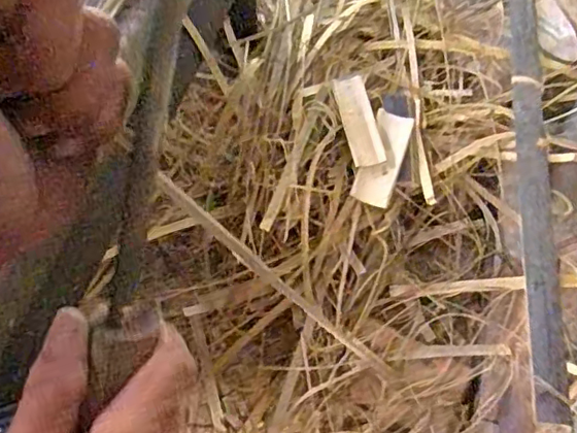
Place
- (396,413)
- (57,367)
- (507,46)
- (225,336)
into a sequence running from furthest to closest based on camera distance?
(507,46)
(225,336)
(396,413)
(57,367)

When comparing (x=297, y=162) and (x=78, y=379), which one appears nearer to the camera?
(x=78, y=379)

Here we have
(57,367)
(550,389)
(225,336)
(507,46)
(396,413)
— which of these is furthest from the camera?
(507,46)

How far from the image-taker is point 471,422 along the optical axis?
0.772 metres

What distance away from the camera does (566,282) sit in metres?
0.783

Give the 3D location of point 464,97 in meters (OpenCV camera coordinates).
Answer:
(0.278, -0.188, 0.917)

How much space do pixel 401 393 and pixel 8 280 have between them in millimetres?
505

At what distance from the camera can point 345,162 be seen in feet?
2.878

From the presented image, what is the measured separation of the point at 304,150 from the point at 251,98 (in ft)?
0.465

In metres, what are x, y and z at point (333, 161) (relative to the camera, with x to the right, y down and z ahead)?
(0.065, -0.079, 0.844)

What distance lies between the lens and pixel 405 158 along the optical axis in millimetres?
841

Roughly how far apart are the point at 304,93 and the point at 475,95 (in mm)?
279

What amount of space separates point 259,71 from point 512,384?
1.878ft

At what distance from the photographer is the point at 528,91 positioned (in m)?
0.879

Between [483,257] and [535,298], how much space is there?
0.141 m

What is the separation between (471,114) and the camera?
90.5cm

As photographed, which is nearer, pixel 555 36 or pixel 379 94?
pixel 379 94

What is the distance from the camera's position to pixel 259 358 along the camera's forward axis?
840 mm

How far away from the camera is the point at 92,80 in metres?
0.215

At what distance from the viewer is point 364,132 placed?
0.833 metres

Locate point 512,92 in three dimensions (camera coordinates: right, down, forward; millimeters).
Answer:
(346, -192, 892)

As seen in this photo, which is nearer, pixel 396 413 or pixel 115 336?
pixel 115 336

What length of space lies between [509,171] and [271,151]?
0.364 metres
